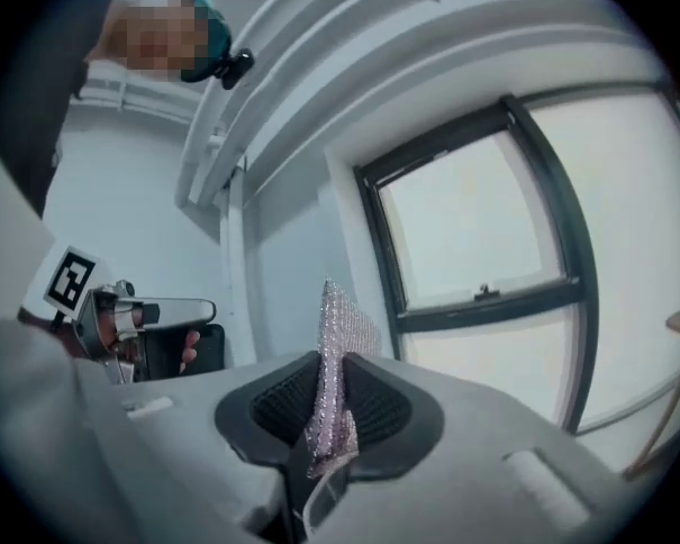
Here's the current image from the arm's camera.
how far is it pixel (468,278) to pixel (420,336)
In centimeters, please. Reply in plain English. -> I get 37.8 cm.
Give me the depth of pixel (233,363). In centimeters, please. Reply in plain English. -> Looks like 92.9 cm.
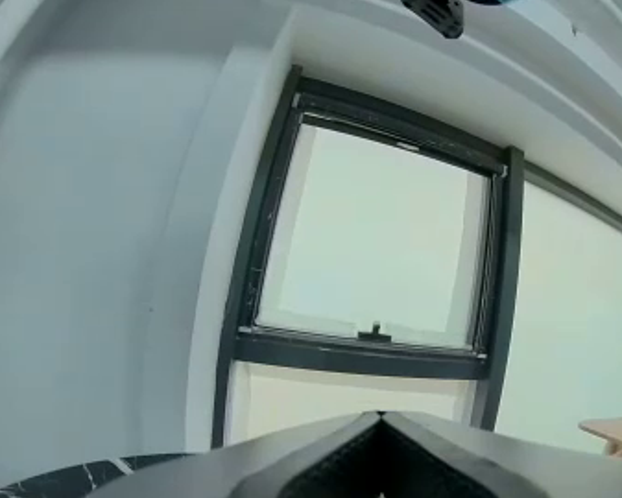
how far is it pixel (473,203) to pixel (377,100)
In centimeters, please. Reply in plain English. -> I get 55.5 cm.
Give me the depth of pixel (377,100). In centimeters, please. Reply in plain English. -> Looks like 96.2 cm.
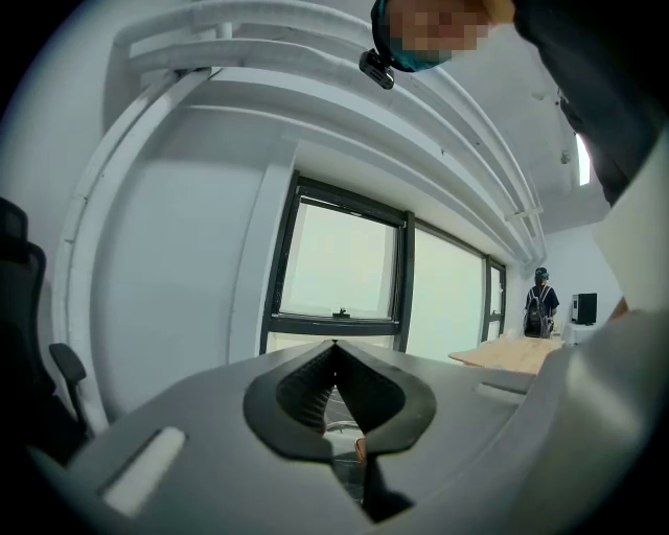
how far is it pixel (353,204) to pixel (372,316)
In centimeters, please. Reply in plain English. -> I get 80.2 cm.
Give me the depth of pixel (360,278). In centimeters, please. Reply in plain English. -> Looks like 108.4 cm.
